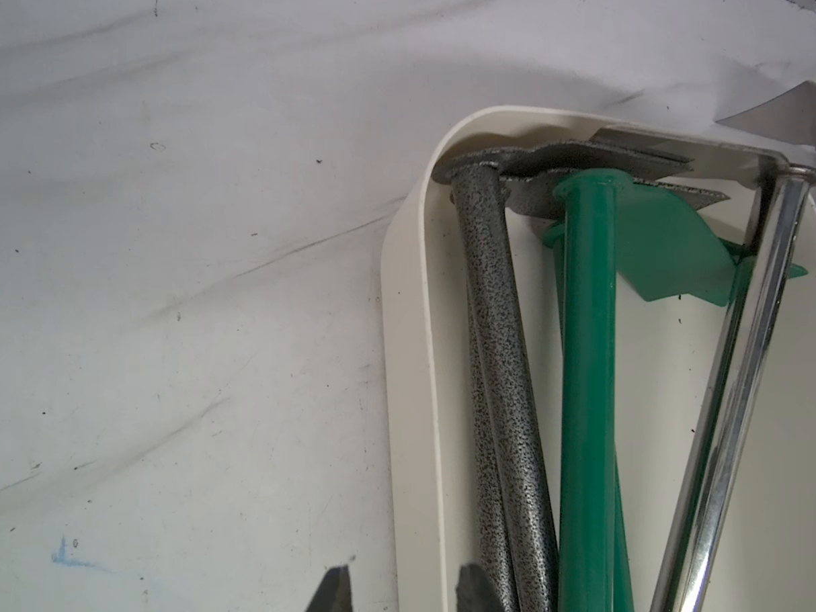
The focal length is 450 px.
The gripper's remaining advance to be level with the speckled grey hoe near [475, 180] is 0.15 metres.
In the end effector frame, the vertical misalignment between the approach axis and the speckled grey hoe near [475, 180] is 0.05 metres up.
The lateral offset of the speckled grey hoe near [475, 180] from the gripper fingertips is 0.04 metres right.
